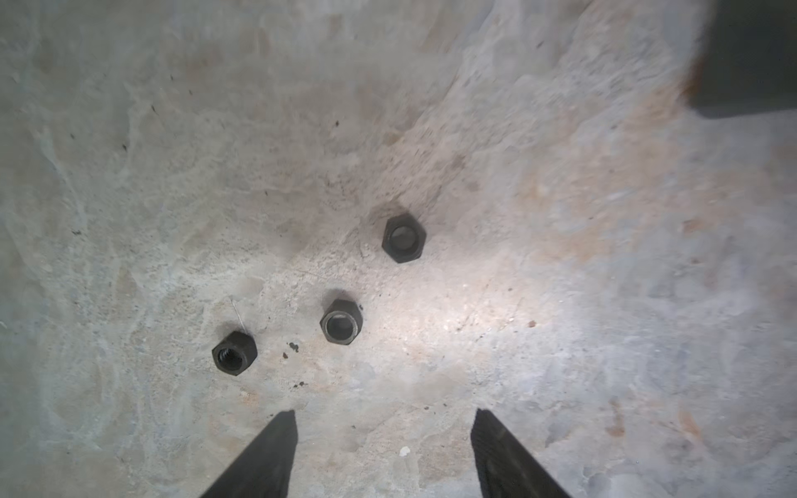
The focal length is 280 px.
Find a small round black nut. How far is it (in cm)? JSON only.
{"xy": [236, 350], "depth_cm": 16.0}
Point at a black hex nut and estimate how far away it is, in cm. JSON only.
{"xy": [341, 322], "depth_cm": 15.9}
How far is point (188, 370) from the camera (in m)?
0.181
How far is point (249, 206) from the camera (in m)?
0.148
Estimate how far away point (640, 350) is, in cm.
16.0
